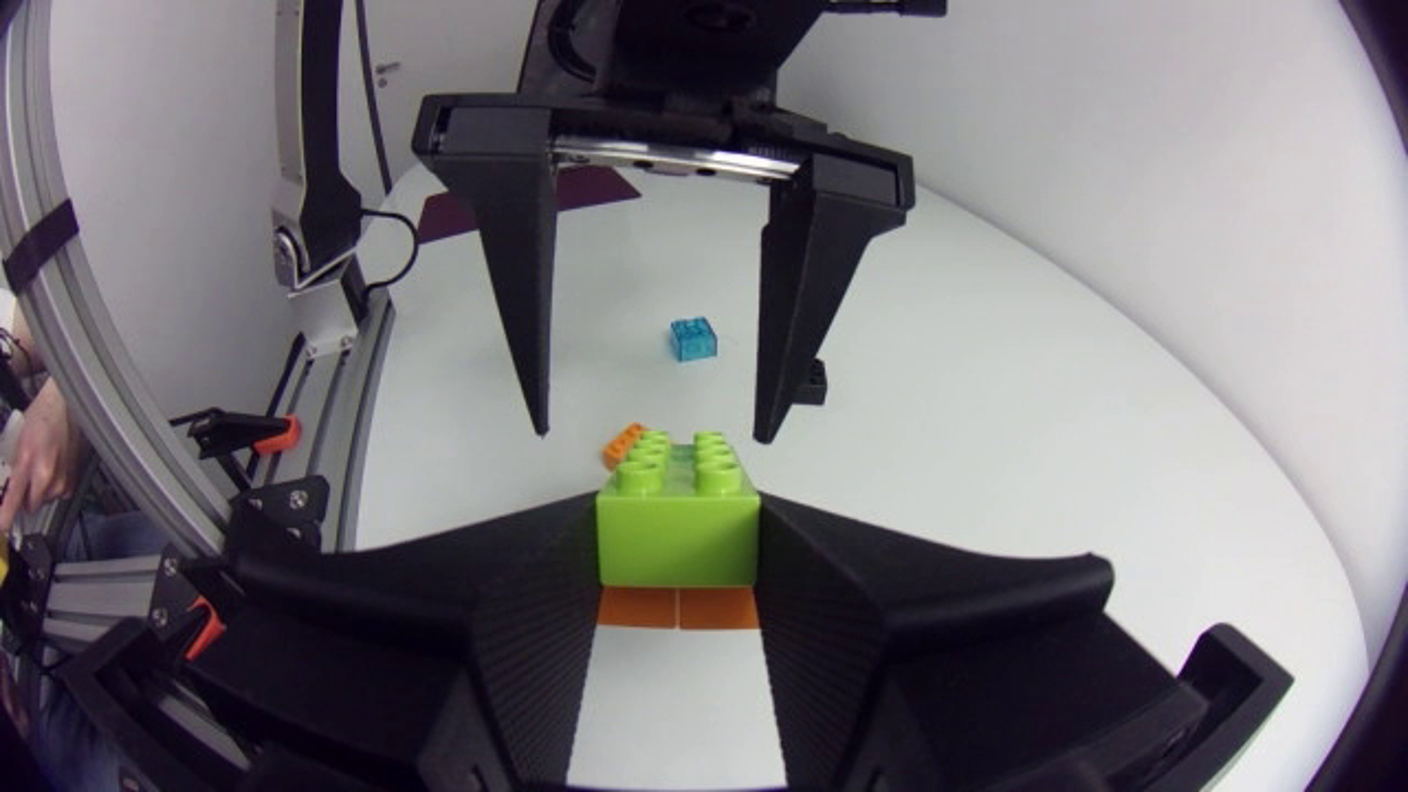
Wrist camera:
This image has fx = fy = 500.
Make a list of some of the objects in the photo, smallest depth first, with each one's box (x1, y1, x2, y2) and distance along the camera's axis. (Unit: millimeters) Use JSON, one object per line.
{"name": "orange toy brick", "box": [598, 587, 678, 629], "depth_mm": 110}
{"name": "orange toy brick", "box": [680, 587, 759, 629], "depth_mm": 110}
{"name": "blue toy brick", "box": [671, 317, 717, 363], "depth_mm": 400}
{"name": "dark red mat", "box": [418, 167, 640, 244], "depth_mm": 712}

